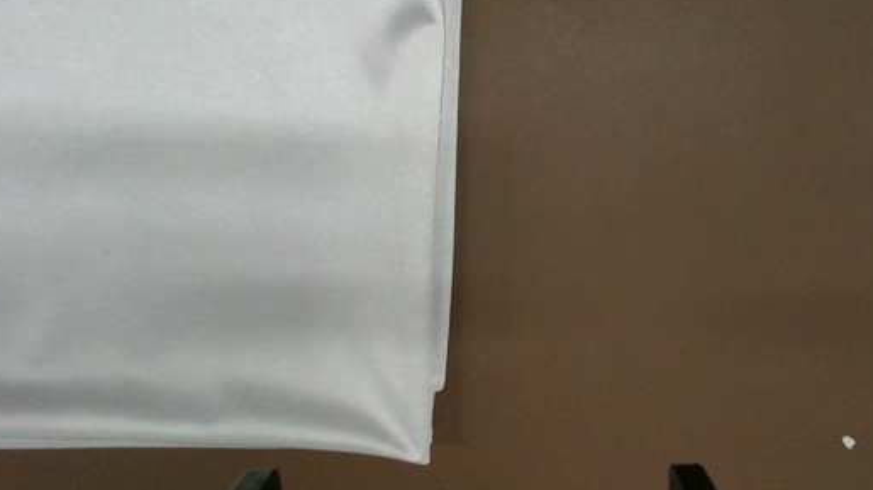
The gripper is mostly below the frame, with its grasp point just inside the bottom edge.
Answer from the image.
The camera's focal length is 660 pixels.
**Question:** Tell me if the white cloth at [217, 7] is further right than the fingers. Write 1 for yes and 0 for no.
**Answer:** 0

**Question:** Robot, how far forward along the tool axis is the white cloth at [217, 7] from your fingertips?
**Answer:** 20.9 cm

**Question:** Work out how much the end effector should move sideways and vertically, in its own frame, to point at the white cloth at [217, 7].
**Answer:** left: 15.1 cm, up: 16.0 cm

